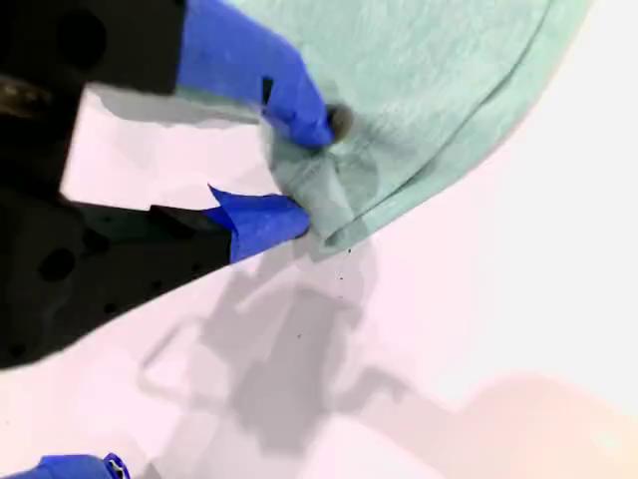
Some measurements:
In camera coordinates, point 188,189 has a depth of 13.5 cm.
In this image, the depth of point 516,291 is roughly 7.6 cm.
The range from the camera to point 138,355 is 13.8 cm.
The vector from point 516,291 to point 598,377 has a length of 1.9 cm.
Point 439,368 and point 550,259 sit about 3.1 cm from each other.
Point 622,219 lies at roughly 6.9 cm from the camera.
